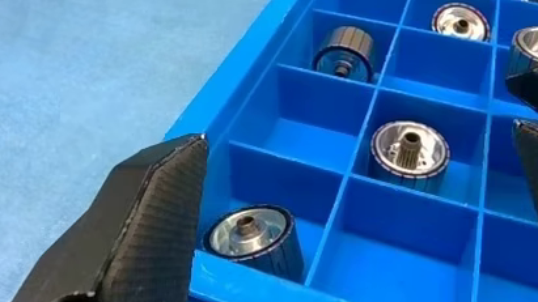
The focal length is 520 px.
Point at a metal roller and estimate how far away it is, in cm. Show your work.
Position in the image: (254, 237)
Edges: (218, 221), (300, 249)
Span in pixels = √((300 − 218)² + (249 − 221)²) = 87 px
Physical span ≈ 3.1 cm
Distance = focal length × physical span ÷ span in pixels = 520 × 3.1 ÷ 87 = 18.5 cm
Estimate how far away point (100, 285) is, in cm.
6.0
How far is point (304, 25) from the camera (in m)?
0.272
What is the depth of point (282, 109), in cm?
26.0
